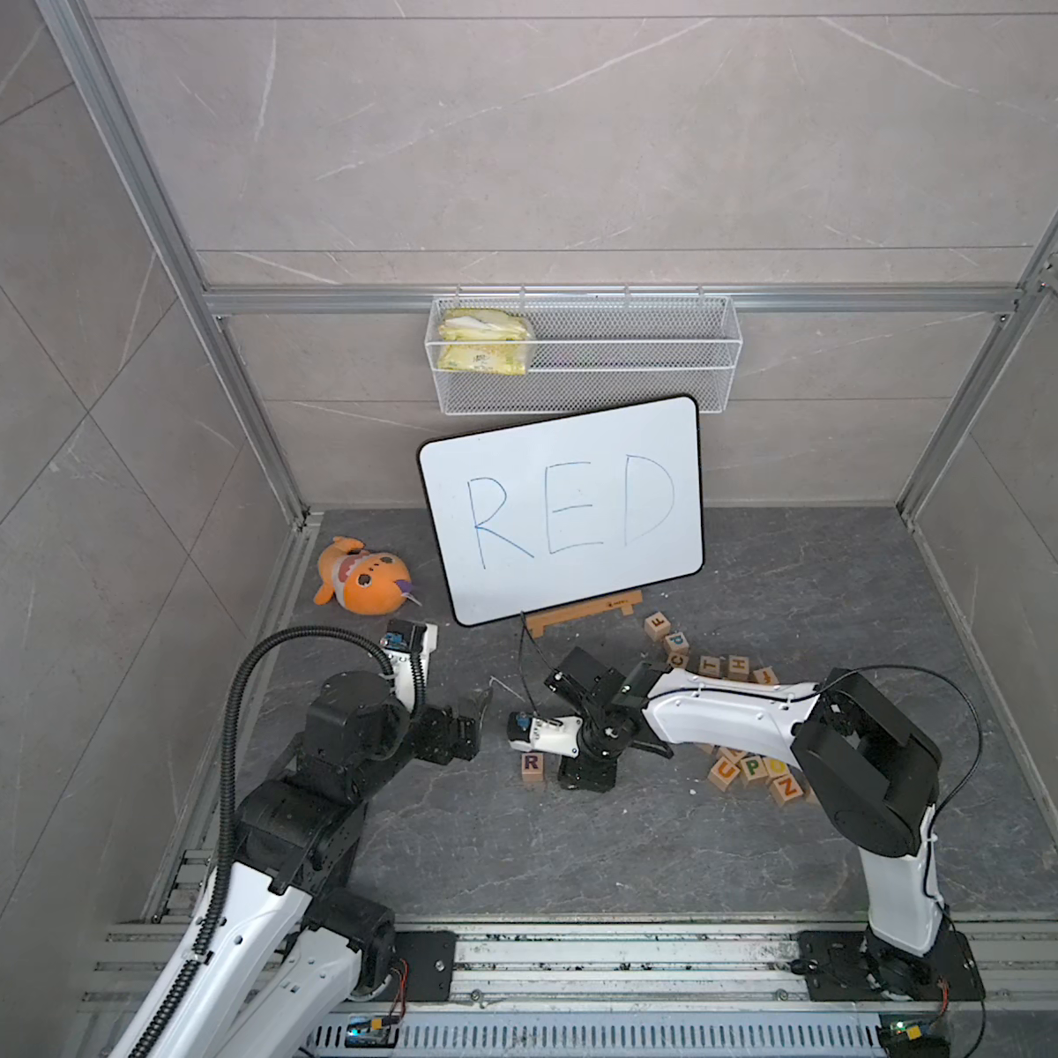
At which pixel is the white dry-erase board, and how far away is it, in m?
(540, 515), 0.953 m
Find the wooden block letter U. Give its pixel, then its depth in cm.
(724, 772), 87.5 cm
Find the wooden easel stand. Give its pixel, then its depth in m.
(627, 603), 1.040 m
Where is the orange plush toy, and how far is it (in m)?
(369, 583), 1.012 m
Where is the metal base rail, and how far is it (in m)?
(445, 979), 0.745 m
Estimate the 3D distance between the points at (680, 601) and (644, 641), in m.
0.099
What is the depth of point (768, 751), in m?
0.566
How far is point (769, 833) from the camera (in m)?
0.854
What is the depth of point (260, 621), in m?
1.135
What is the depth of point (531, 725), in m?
0.805
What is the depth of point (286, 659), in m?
1.032
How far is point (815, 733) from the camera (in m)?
0.505
